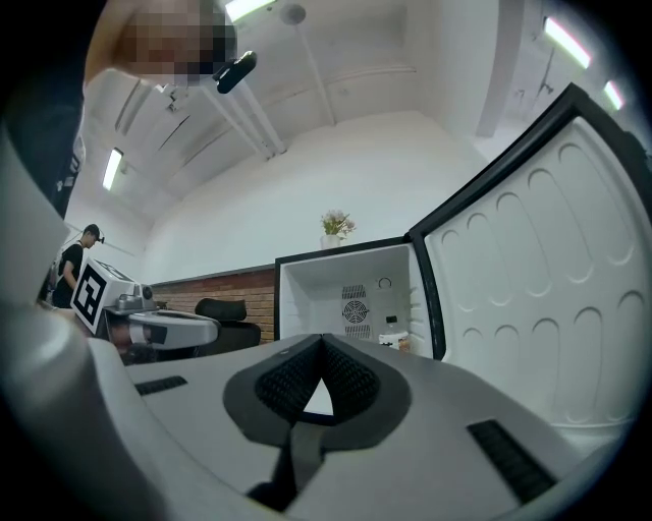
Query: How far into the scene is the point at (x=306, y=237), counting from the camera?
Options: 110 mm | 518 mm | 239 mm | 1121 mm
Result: 1121 mm
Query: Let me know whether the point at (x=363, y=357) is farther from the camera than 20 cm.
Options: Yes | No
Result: No
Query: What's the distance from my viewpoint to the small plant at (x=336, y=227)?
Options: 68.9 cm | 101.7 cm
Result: 68.9 cm
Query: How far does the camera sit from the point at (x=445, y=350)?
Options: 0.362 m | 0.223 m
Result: 0.223 m
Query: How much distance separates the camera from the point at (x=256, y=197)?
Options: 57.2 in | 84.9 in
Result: 57.2 in
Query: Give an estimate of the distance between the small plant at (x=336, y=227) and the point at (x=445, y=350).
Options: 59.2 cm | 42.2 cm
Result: 59.2 cm
